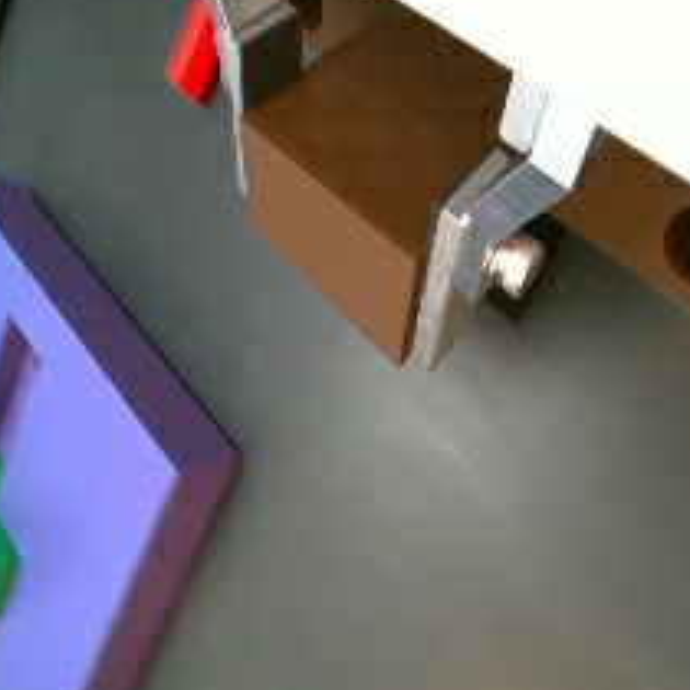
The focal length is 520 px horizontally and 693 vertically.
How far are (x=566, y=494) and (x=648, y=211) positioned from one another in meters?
0.095

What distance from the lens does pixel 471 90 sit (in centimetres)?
15.8

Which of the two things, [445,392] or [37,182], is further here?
[37,182]

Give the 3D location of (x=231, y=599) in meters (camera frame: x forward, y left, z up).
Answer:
(0.275, 0.062, -0.104)

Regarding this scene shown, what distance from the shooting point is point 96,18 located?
32.8 cm

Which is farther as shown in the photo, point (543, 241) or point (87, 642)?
point (87, 642)

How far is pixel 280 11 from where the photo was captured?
145 mm

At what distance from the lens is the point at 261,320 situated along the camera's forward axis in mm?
273

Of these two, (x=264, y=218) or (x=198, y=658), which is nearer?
(x=264, y=218)

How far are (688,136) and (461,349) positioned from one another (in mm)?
170

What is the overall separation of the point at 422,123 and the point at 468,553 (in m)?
0.144

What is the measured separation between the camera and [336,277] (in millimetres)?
146

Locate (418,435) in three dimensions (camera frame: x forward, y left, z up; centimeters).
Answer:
(23.9, -3.4, -3.1)

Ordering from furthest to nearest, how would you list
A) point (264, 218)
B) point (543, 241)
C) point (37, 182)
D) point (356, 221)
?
point (37, 182) → point (543, 241) → point (264, 218) → point (356, 221)

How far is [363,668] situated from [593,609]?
10.4cm

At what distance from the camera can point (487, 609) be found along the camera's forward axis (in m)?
0.225

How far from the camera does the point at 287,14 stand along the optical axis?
0.144 metres

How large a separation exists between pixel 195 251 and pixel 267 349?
6.5 centimetres

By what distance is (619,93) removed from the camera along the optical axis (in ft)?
0.220

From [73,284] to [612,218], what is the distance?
0.892 feet

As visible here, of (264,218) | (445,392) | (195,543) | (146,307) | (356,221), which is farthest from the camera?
(146,307)

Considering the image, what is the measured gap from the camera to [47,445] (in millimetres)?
258

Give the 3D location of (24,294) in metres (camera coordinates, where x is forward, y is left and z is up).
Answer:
(0.268, 0.175, 0.021)
